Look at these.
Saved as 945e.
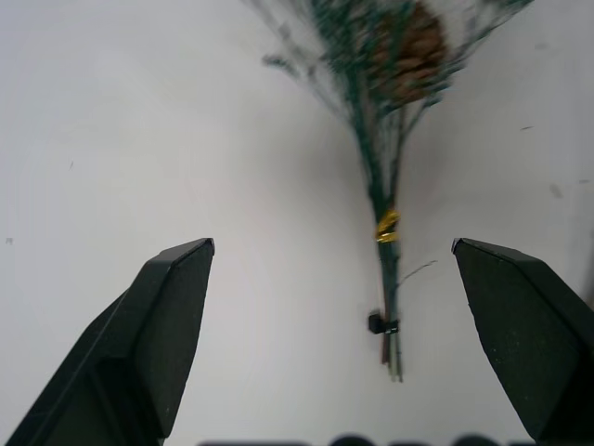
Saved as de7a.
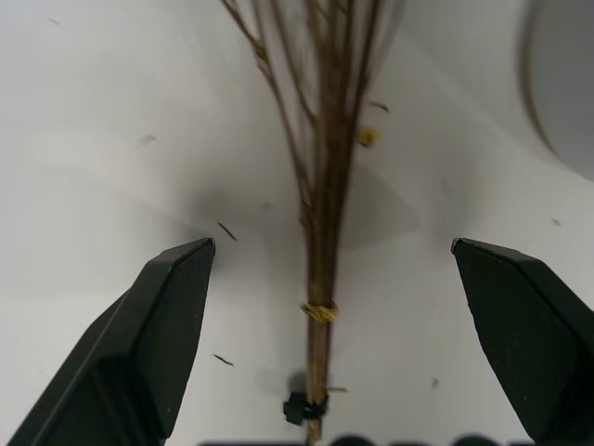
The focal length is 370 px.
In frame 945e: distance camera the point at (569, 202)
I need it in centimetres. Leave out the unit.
17.8
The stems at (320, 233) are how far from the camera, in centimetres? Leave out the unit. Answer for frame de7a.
10.5
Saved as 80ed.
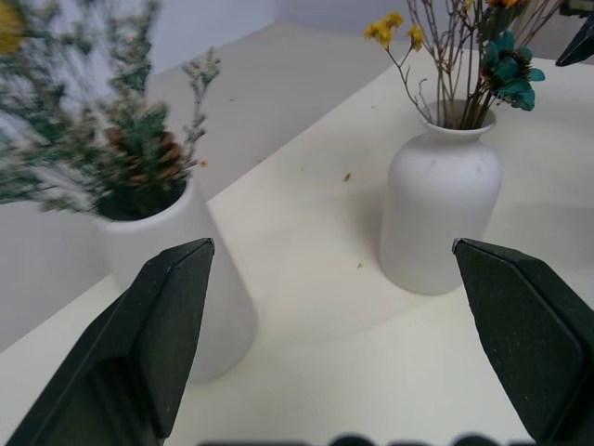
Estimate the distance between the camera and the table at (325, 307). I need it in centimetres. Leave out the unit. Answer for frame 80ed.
28.6
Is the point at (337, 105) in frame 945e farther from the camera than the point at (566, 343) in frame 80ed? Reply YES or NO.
YES
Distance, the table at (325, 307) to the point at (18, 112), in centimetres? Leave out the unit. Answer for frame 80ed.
22.4
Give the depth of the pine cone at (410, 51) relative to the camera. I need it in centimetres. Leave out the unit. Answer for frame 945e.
14.9
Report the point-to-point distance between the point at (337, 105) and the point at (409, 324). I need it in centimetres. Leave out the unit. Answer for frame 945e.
11.7
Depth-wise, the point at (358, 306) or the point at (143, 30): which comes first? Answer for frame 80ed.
point at (143, 30)
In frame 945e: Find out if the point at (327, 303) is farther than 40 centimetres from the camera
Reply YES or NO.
NO
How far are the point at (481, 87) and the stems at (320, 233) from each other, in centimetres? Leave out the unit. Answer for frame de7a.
6.3
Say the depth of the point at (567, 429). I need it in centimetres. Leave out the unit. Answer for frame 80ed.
6.3
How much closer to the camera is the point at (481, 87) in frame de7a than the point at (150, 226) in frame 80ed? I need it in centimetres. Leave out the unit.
6.6
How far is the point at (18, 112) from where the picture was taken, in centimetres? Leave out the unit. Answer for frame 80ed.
13.4
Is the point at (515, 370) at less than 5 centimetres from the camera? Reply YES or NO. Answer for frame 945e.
NO
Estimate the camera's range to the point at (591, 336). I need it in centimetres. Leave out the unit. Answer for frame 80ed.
5.9
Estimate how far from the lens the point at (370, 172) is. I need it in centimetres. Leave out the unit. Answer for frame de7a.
10.5
